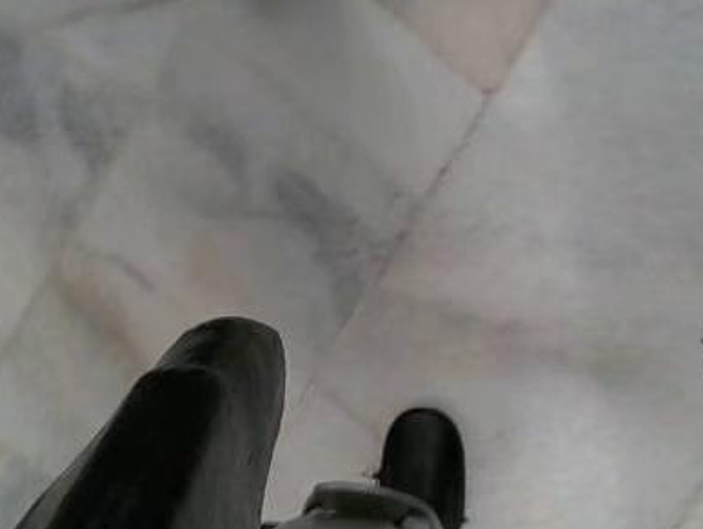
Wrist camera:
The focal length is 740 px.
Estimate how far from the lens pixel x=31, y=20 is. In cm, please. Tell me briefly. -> 76.5 centimetres.
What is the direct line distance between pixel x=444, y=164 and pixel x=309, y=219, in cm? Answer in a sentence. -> The distance is about 13.4 centimetres.
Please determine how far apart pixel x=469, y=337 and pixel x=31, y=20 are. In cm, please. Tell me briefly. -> Straight line: 54.4 centimetres.
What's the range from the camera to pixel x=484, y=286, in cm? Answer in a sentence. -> Its depth is about 65.0 centimetres.
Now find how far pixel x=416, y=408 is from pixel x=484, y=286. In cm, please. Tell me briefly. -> About 12.4 centimetres apart.
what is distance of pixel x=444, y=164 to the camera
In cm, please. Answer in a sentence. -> I'd estimate 66.7 centimetres.
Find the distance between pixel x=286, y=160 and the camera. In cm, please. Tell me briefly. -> 69.6 centimetres from the camera.
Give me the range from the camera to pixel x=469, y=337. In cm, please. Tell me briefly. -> Approximately 64.8 centimetres.
